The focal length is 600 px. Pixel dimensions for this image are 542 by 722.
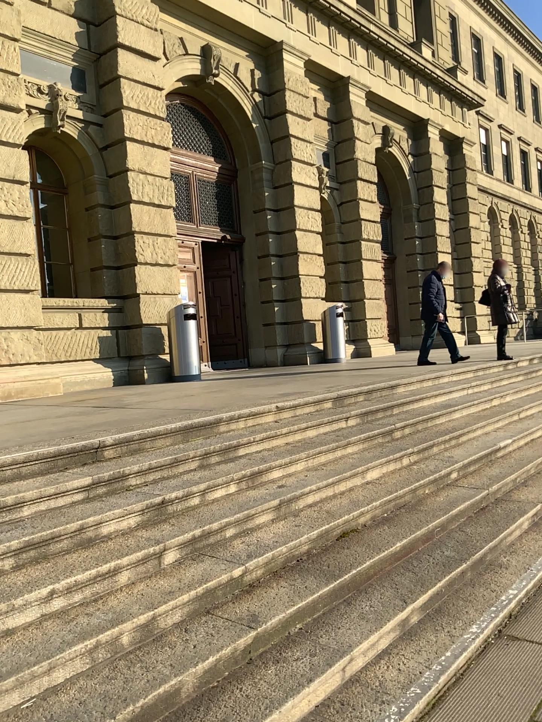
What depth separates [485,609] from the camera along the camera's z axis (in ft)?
10.3

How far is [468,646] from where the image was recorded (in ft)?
9.42

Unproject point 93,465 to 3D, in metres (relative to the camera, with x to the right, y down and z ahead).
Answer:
(-1.07, 0.68, 3.63)

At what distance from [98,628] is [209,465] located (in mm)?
1682

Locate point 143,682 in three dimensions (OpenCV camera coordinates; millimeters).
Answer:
(-474, 1243, 2258)

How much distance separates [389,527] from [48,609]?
210cm

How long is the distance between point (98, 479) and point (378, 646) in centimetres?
176

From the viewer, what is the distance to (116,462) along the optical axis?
12.3 ft

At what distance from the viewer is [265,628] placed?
8.82 feet

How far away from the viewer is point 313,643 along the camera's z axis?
8.80 ft

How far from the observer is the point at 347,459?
15.5 ft

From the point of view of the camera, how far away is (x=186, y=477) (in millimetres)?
3822

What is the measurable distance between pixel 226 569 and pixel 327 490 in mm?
1260

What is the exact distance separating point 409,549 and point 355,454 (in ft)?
4.30

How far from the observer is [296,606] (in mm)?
2844

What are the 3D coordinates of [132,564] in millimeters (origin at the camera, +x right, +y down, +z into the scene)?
(-660, 1016, 2883)

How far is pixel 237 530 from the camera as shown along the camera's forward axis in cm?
339
